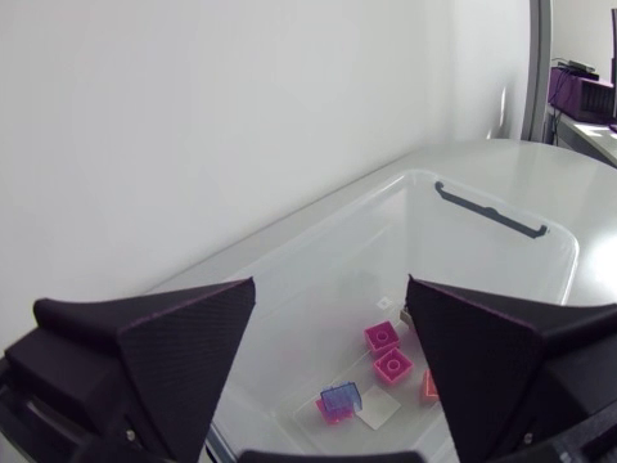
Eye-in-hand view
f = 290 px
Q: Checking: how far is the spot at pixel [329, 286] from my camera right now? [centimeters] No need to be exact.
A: The depth is 26 centimeters.
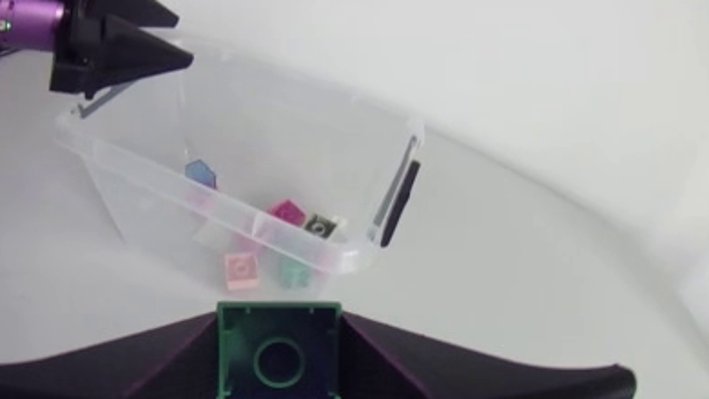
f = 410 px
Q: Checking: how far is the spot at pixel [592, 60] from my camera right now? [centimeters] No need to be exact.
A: The depth is 50 centimeters.
